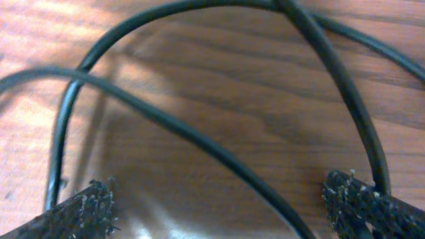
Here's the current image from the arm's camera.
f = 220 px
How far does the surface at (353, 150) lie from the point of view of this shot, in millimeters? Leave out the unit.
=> 96
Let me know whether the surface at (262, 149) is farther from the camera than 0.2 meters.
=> no
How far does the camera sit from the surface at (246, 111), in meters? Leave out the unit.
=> 0.097
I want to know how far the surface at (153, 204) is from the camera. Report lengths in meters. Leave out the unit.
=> 0.096
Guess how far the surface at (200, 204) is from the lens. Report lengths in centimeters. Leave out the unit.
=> 9.6
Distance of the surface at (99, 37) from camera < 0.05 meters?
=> no
